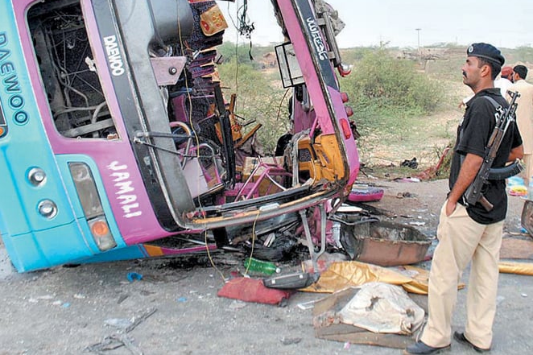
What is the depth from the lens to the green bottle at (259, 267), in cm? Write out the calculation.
Edges: (243, 264), (279, 270)
Physical size parallel to the image plane ~ 26.9 cm
Size in pixels = sqrt((279 - 243)**2 + (270 - 264)**2) = 36 px
Focal length ~ 540 px
Depth = focal length * physical size / size in pixels = 540 * 26.9 / 36 = 403.5 cm
